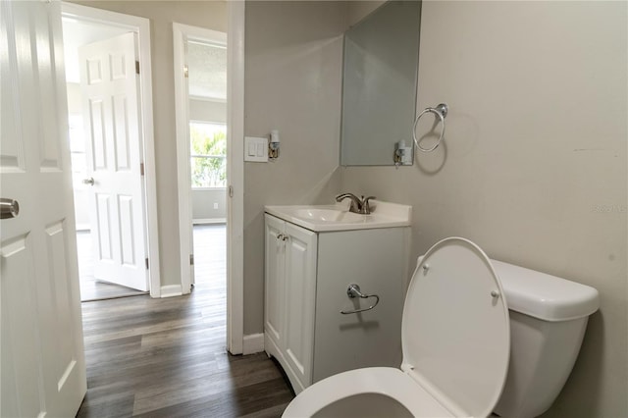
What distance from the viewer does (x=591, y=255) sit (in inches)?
30.4

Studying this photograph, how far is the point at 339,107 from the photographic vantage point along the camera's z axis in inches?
71.0

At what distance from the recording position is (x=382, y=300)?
133 centimetres

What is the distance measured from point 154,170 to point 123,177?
1.10ft

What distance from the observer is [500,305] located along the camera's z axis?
2.30 feet

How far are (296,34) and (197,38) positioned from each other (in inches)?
43.6

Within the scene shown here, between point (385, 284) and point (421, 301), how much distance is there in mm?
397

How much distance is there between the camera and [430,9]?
4.10ft

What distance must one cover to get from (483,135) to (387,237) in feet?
1.79

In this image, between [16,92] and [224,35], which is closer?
[16,92]

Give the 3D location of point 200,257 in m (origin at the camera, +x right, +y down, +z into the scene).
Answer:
(-1.38, 0.59, 3.55)

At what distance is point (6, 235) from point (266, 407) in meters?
1.16

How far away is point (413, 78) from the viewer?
4.43ft

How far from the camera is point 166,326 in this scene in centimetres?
199

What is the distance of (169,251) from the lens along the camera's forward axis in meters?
2.45

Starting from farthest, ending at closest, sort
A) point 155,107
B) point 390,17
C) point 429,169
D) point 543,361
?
point 155,107
point 390,17
point 429,169
point 543,361

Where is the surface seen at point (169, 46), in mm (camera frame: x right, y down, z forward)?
(-1129, -1267, 2277)

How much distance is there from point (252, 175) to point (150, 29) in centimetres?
157

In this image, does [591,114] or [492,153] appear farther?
[492,153]

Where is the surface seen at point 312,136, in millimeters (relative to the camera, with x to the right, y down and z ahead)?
(-9, -436, 1763)

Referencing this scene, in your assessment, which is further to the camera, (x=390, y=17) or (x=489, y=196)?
(x=390, y=17)

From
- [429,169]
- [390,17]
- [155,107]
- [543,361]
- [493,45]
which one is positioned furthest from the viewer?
[155,107]

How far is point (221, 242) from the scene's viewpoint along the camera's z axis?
4.30 m
